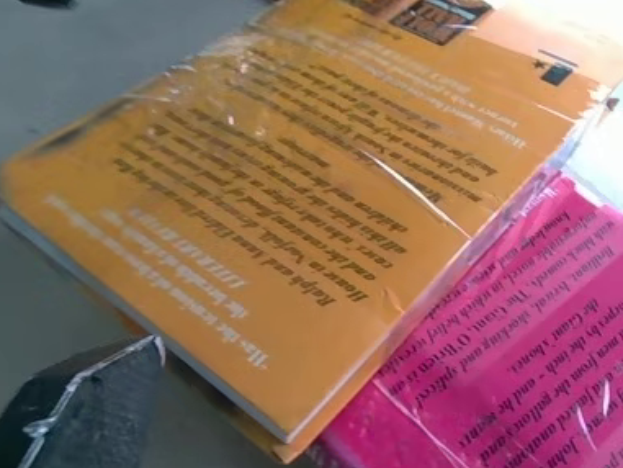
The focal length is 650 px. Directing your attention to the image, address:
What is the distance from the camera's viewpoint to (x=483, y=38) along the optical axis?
22.9 centimetres

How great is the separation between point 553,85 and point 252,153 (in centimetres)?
10.1

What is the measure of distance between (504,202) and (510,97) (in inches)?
1.72

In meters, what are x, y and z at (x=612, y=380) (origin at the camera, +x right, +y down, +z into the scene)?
(0.082, 0.040, 0.169)

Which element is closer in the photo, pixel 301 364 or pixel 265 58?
pixel 301 364

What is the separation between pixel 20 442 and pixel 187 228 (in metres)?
0.116

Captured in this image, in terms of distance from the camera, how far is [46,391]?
7.3 cm

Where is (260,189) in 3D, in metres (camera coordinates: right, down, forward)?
(-0.014, -0.013, 0.187)

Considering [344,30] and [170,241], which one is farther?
[344,30]

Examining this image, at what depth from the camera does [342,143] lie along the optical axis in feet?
0.650

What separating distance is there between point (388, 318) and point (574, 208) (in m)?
0.084

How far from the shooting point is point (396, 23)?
9.42 inches

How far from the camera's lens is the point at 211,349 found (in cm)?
15.4

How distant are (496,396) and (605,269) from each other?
5.9 cm

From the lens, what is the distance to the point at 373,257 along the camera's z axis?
6.73 inches

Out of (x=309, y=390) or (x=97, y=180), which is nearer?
(x=309, y=390)

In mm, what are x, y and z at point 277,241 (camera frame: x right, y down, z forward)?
(-9, 2, 174)

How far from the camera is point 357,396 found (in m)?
0.165

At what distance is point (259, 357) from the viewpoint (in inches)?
5.99

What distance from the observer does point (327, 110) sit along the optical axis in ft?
0.684

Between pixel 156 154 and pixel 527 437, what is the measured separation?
0.134 meters
